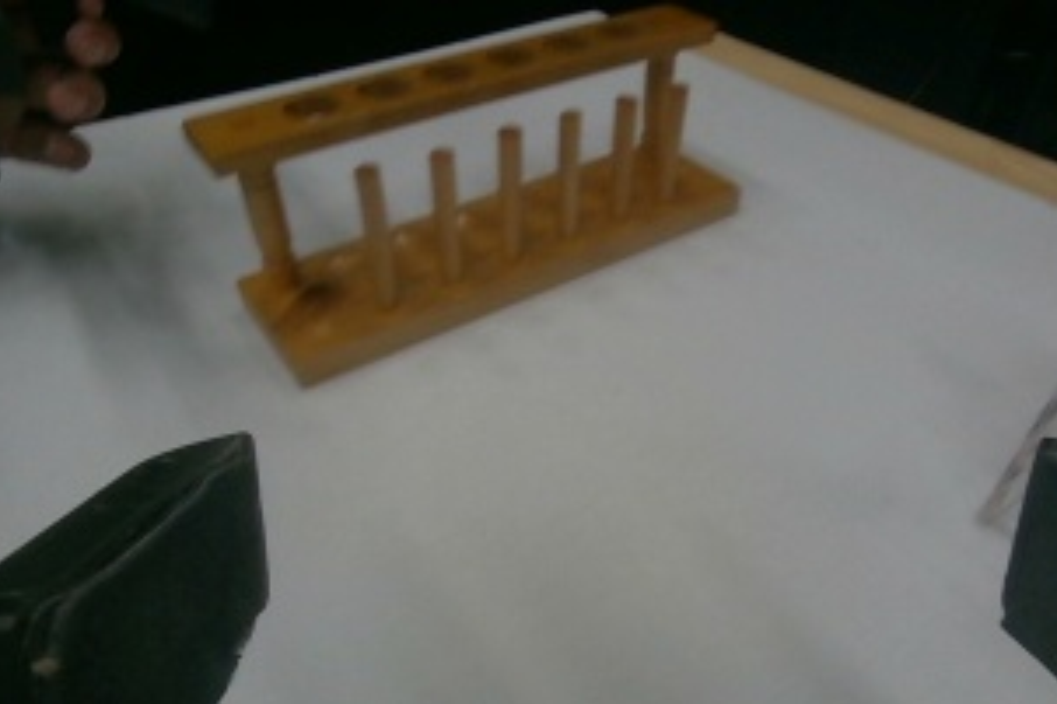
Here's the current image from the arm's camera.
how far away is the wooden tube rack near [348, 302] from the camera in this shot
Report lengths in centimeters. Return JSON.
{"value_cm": 31.5}
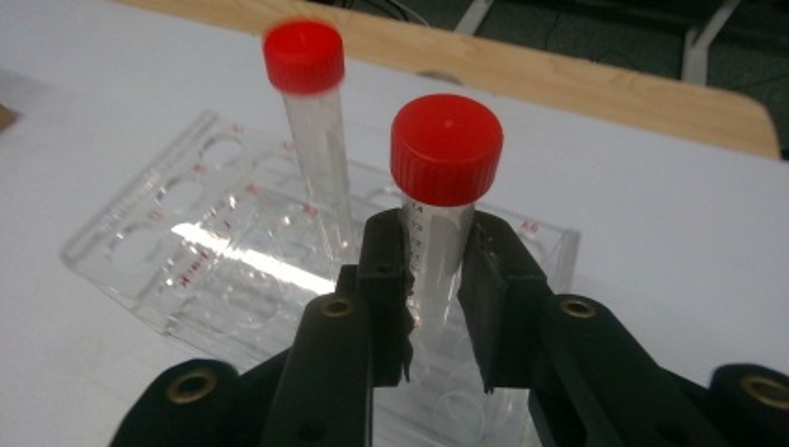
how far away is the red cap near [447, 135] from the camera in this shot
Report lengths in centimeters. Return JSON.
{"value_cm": 6.0}
